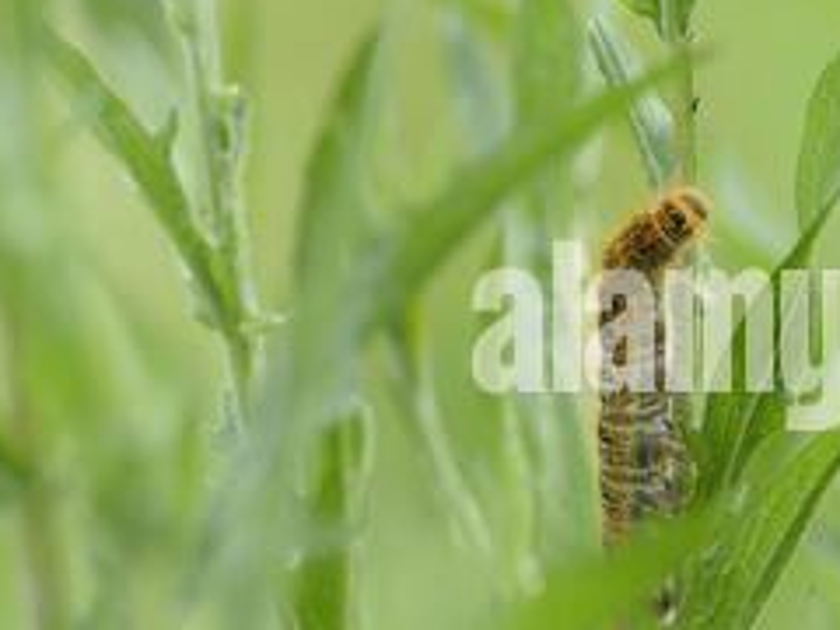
Work out how far the caterpillar body segment is from the camera's viewpoint. -> 0.41 m
